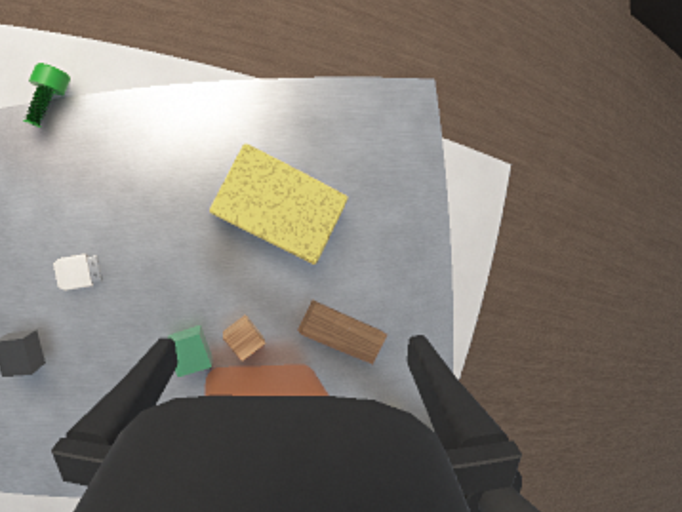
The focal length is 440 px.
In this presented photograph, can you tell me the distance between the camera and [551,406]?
57.82 inches

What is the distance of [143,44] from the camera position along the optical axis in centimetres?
99.0

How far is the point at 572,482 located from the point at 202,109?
2020mm

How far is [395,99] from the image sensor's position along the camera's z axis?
1.362 feet

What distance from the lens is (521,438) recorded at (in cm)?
144.2

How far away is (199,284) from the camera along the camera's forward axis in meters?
0.379

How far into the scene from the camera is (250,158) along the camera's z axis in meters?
0.350

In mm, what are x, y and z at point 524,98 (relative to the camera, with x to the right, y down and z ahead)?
(631, -517, 1322)

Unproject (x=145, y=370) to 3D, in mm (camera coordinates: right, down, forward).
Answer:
(-53, 33, 110)

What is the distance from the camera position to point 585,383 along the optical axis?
151.3cm

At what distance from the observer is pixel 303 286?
1.331 ft

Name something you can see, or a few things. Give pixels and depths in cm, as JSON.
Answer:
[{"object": "block", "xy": [191, 351], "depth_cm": 35.2}, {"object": "plug", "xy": [77, 271], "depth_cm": 34.0}, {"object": "bolt", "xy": [44, 90], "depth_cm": 29.9}, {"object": "sponge", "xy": [279, 204], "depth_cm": 36.0}, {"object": "cube", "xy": [242, 337], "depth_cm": 36.8}]
